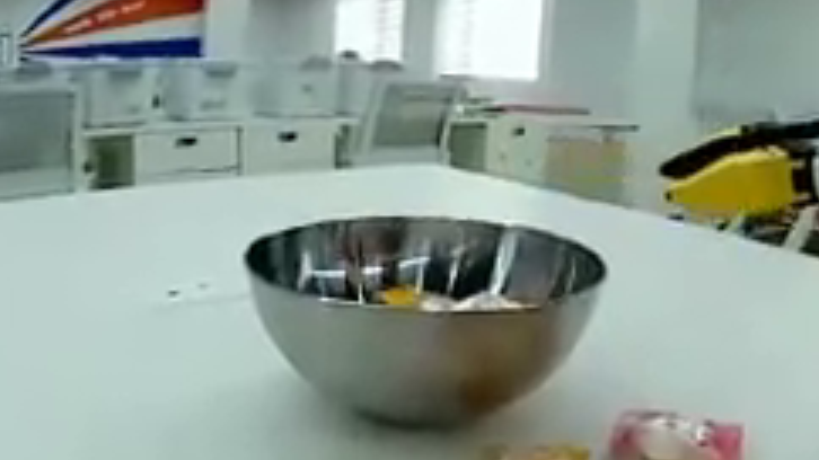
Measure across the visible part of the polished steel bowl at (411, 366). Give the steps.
True size ≈ 15.8 cm
Edges: (262, 321), (587, 321)
Size in the image = 587 - 262 = 325 px
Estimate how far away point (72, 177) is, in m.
2.071
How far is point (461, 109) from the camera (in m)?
3.188
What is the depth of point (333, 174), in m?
1.235
